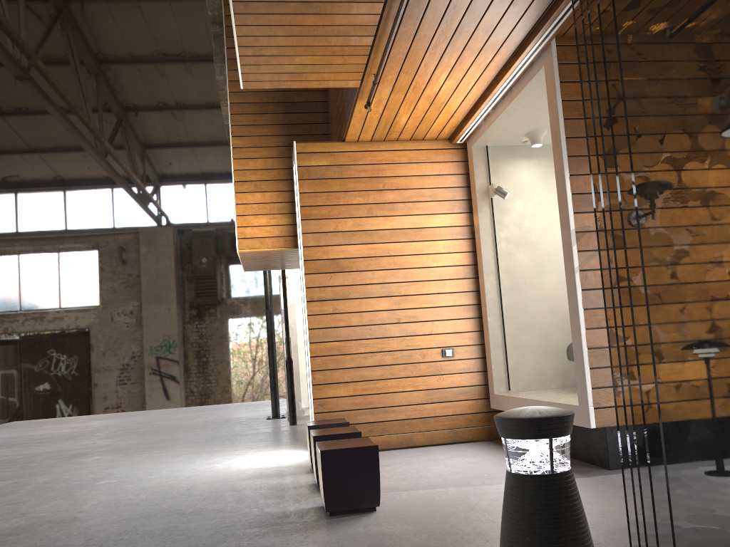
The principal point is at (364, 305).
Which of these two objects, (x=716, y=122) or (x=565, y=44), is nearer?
(x=716, y=122)

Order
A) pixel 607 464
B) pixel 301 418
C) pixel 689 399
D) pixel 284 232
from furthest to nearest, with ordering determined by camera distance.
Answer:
pixel 301 418
pixel 284 232
pixel 607 464
pixel 689 399

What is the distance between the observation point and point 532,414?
6.77 ft

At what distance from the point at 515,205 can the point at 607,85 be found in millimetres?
4501

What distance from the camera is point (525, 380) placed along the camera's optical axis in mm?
6133

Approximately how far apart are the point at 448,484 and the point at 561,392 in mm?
1885

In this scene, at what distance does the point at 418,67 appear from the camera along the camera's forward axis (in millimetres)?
4829

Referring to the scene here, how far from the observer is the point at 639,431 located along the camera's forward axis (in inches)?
72.2

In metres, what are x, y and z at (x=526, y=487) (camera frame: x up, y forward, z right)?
(-0.59, 2.05, 0.53)

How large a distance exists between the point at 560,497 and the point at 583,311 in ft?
8.17

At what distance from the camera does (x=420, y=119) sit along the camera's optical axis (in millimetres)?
5839

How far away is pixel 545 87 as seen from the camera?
196 inches

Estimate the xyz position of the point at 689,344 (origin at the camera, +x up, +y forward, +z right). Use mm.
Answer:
(-108, 1734, 892)

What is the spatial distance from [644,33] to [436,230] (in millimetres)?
4533

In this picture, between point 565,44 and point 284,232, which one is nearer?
point 565,44

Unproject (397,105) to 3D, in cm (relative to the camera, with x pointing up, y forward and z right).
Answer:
(173, 547, 28)

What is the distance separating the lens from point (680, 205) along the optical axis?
5.81 ft

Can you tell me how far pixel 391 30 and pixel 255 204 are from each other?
3.59 metres

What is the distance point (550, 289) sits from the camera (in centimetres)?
625

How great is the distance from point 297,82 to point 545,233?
2.90m

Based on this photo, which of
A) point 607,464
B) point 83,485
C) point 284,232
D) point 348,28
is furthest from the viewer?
point 284,232

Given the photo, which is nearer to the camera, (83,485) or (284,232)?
(83,485)

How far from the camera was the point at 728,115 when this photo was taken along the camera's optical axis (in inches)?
71.5
